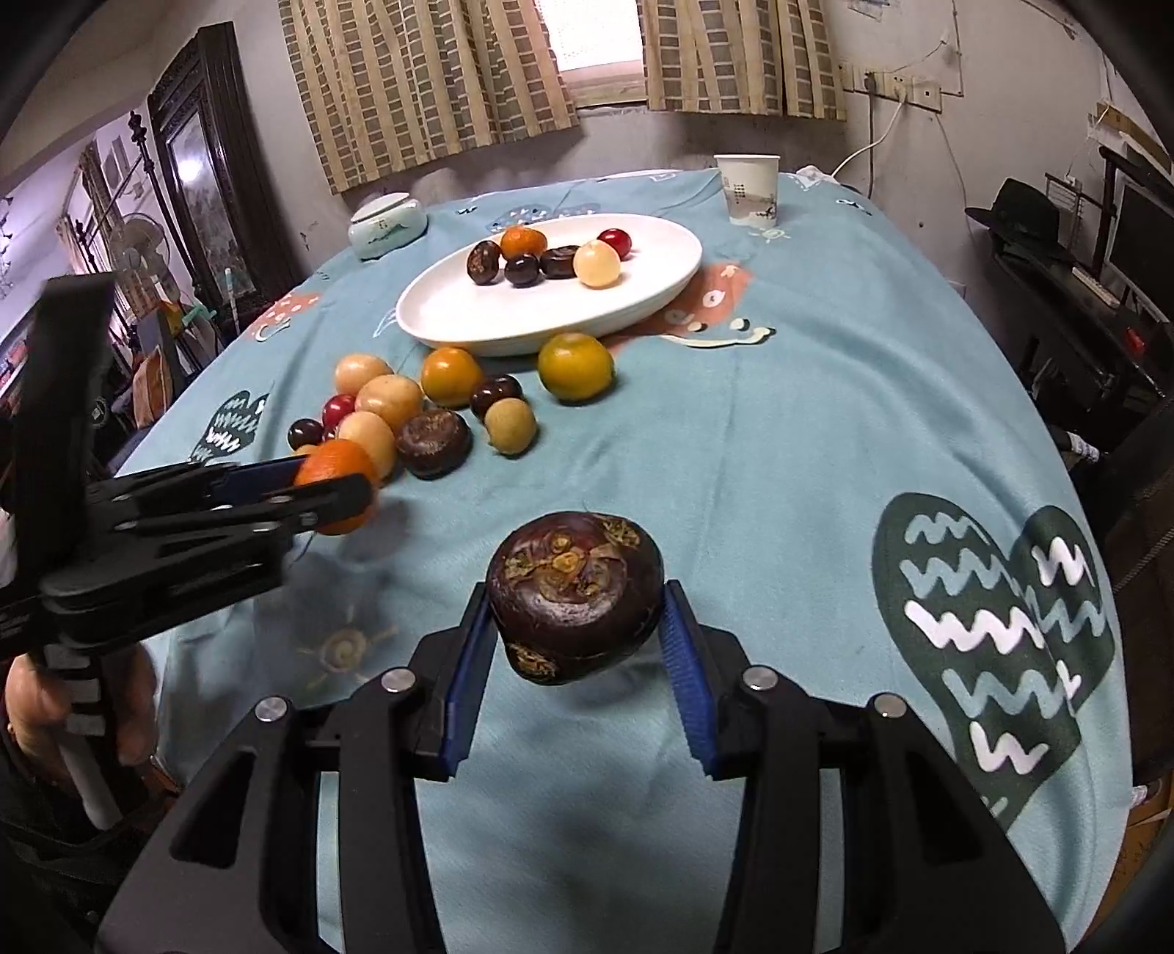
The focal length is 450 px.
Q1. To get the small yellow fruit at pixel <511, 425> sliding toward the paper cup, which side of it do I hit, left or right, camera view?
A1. left

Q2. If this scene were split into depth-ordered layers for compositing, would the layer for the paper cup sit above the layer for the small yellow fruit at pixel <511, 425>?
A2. no

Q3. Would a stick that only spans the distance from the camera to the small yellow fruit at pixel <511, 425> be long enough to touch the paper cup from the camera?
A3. no

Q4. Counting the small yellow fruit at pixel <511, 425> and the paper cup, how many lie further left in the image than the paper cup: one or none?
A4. one

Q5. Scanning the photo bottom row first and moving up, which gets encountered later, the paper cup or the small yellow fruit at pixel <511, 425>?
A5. the paper cup

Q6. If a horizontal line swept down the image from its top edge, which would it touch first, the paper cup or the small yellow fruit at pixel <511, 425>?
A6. the paper cup

